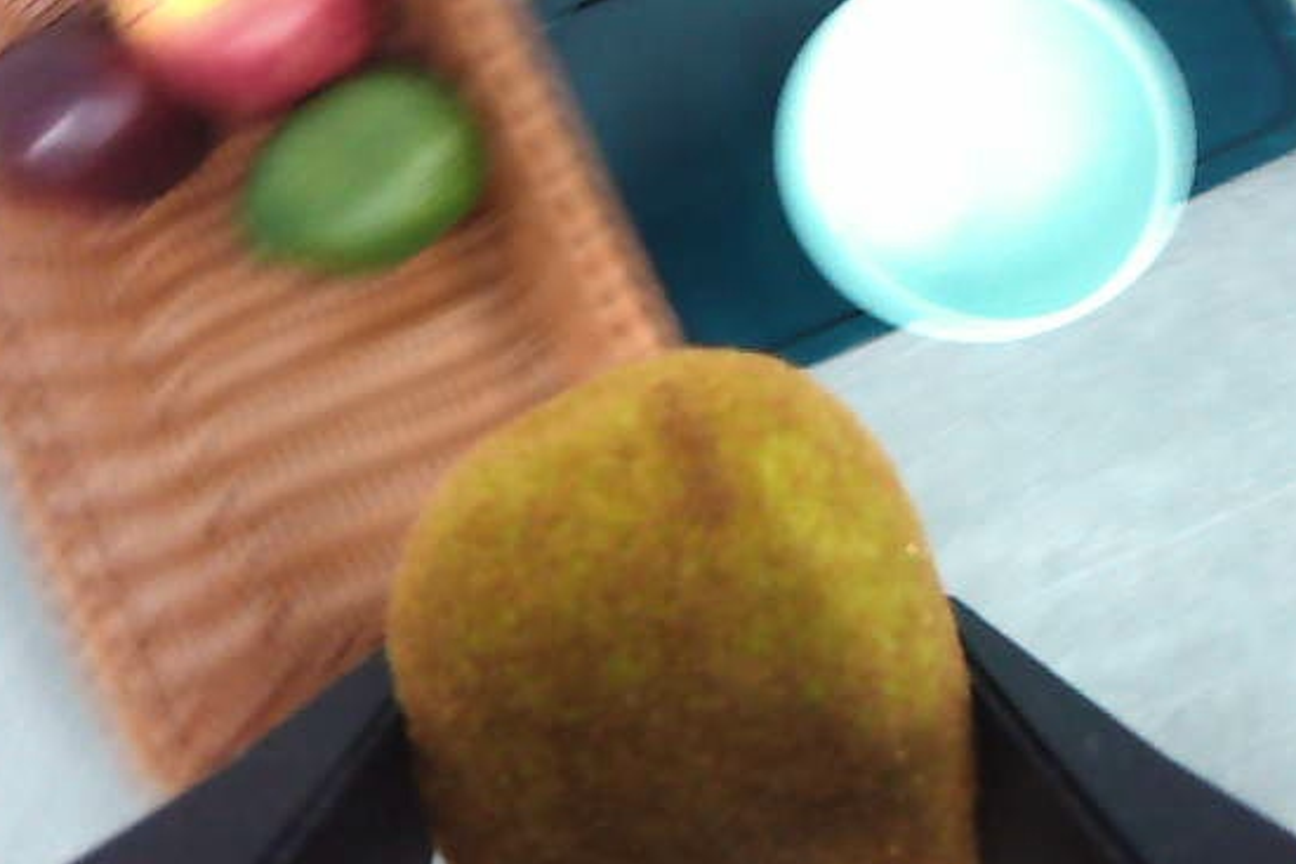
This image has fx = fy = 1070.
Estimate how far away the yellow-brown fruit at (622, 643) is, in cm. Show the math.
Actual span ≈ 5.0 cm
Opposite edges: (387, 643), (960, 643)
Span in the image = 960 − 387 = 573 px
Distance from the camera = focal length × actual span ÷ span in the image = 1070 × 5.0 ÷ 573 = 9.3 cm
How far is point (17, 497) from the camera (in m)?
0.322
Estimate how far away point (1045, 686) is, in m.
0.099
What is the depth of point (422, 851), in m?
0.104
